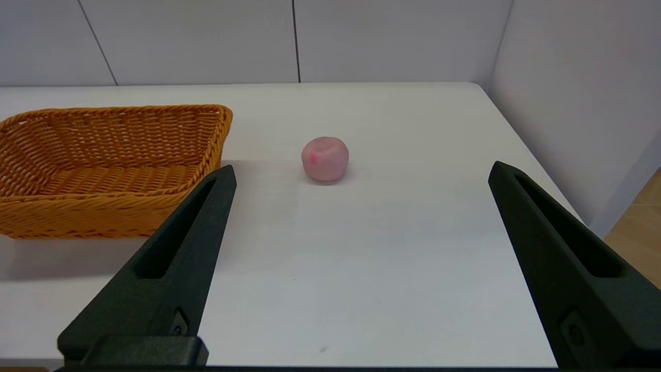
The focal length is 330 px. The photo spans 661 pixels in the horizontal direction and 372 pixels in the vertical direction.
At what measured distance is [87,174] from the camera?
1.489 feet

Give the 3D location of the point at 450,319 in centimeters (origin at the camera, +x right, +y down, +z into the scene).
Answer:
(10.2, 11.2, 28.3)

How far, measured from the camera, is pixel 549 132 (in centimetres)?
48.6

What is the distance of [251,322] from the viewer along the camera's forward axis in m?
0.287

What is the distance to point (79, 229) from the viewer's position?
1.151 feet

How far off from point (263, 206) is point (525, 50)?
0.496 metres

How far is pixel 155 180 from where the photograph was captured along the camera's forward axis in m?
0.439

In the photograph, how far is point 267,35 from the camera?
0.635 m

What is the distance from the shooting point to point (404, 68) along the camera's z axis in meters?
0.669

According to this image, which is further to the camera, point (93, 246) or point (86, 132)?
point (86, 132)

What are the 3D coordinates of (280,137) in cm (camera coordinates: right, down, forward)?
(-8.0, -8.0, 52.9)

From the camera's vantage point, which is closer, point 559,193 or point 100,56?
point 559,193

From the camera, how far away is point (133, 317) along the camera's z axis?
6.6 cm

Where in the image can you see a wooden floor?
[638, 217]

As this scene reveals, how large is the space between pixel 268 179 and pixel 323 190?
79mm

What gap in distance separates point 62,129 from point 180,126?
0.512ft

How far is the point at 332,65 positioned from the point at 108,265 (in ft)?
1.694
